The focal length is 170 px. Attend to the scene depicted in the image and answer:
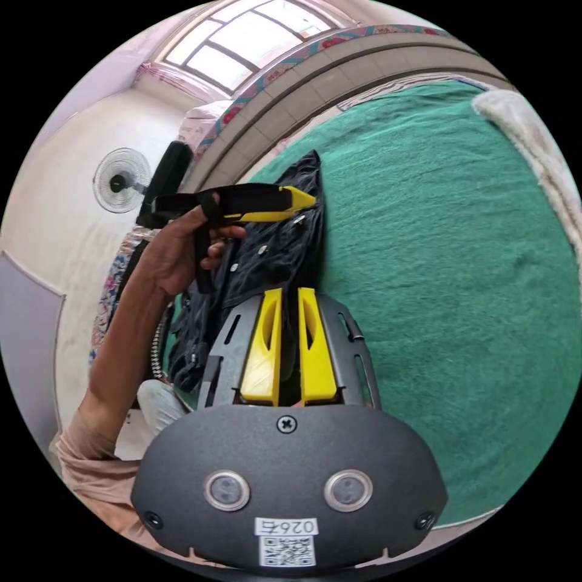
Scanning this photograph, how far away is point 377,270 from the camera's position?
0.306 meters

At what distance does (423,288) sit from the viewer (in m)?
0.241

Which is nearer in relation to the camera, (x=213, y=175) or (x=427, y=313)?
(x=427, y=313)

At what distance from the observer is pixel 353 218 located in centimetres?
37.8

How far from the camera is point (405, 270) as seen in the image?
10.63 inches

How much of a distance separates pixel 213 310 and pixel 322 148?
2.875 feet

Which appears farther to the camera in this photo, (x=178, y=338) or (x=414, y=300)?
(x=178, y=338)

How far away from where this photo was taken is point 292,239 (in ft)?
1.522

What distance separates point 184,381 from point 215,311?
1.313ft

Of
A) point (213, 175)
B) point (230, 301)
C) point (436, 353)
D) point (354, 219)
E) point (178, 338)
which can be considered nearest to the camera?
point (436, 353)

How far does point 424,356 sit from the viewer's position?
0.695ft

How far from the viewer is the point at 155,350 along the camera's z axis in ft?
4.675

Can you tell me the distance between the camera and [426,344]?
0.215 meters

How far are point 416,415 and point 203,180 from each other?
350.0 centimetres

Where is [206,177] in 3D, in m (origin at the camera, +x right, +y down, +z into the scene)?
(-1.447, -2.023, 2.256)

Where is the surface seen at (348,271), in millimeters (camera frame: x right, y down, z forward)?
(120, -55, 347)

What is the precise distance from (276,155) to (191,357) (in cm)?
143.7

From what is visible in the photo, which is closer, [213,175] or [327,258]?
[327,258]

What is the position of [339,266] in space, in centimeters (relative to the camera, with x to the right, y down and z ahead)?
(10.6, -6.8, 36.4)

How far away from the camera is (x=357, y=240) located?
0.353m

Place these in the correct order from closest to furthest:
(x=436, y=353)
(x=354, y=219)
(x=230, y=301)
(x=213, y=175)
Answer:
(x=436, y=353)
(x=354, y=219)
(x=230, y=301)
(x=213, y=175)

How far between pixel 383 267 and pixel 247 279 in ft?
1.454

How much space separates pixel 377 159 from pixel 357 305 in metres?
0.450
